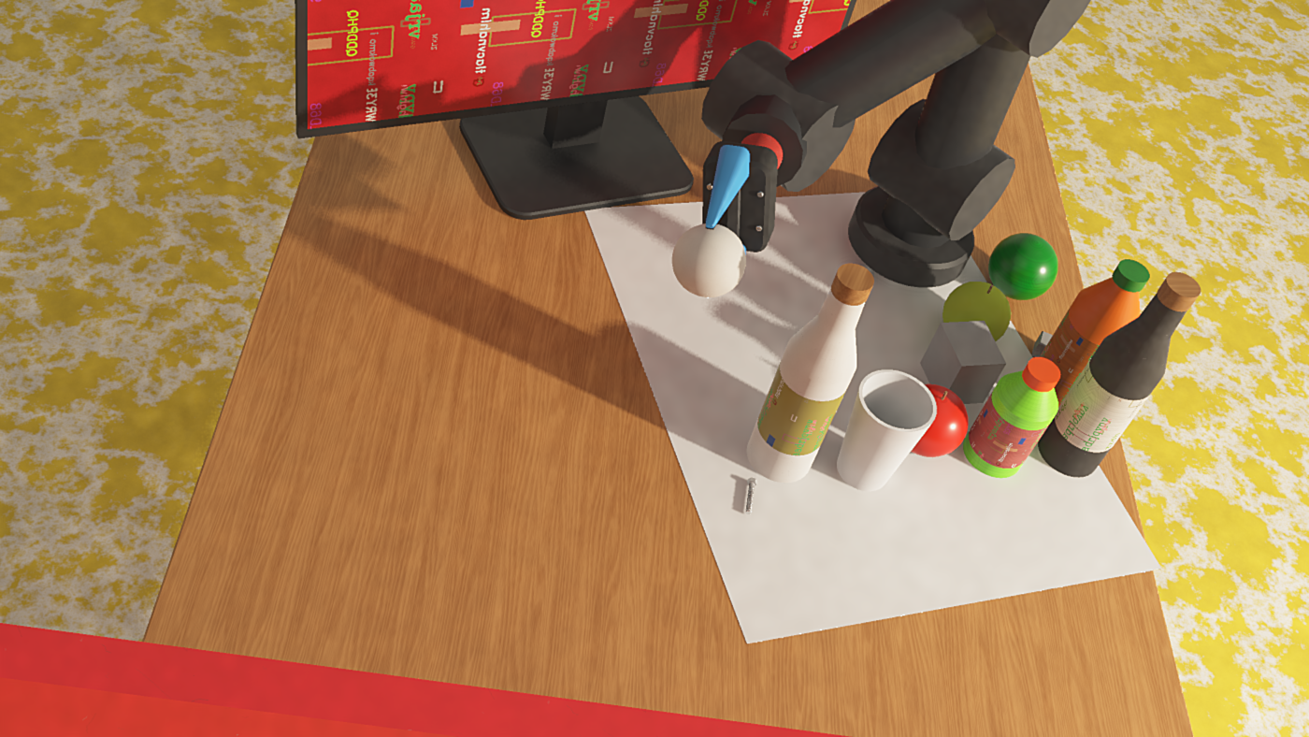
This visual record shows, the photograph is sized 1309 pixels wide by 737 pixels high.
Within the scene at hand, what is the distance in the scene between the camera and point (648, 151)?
1442 mm

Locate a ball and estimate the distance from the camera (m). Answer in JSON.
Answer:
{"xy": [1023, 267], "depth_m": 1.361}

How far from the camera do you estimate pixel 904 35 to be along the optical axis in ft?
3.86

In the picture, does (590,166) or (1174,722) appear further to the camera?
(590,166)

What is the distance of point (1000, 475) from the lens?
123.8cm

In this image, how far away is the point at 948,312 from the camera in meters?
1.33

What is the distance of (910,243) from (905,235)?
11mm

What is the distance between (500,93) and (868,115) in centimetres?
48.7

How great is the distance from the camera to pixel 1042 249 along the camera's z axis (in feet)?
4.48

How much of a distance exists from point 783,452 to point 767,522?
0.205 ft

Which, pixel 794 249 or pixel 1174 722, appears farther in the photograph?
pixel 794 249

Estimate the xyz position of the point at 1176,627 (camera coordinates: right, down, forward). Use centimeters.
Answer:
(77.6, 38.4, 197.9)

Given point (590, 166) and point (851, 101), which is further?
point (590, 166)

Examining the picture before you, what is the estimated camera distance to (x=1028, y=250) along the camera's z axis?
4.473 feet

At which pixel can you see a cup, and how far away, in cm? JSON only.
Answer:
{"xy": [878, 440], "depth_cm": 113.7}

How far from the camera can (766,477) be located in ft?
3.90

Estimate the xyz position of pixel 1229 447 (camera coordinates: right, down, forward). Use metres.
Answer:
(0.971, 0.134, 2.252)

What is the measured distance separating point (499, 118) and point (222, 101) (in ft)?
3.61

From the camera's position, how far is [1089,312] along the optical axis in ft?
4.02
